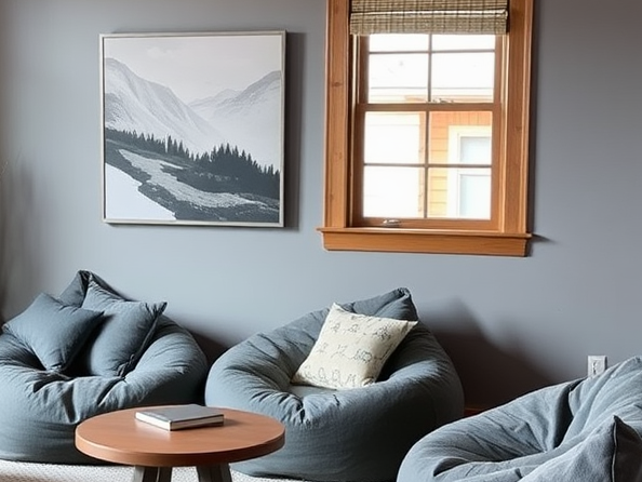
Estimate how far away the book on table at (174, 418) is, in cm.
413.3
